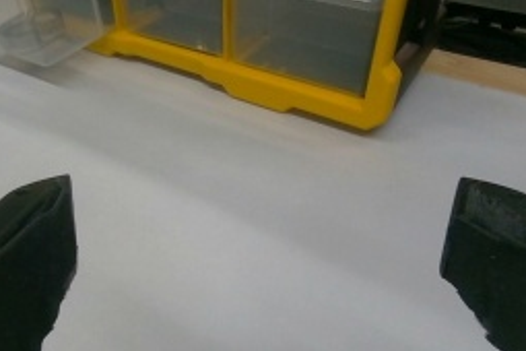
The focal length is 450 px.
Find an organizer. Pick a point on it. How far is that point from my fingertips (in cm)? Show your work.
Where the fingertips would meet: at (249, 203), depth: about 11.2 cm
Organizer: at (291, 13), depth: about 31.6 cm
Ahead = object depth - fingertip depth = 31.6 - 11.2 = 20.4 cm
Right of the fingertips: about 4.6 cm
Down from the fingertips: about -12.2 cm
Straight-line distance = sqrt(ahead^2 + right^2 + down^2) = sqrt(20.4^2 + 4.6^2 + (-12.2)^2) = 24.2 cm
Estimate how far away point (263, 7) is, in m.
0.326
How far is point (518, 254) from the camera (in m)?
0.074
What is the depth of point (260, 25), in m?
0.337
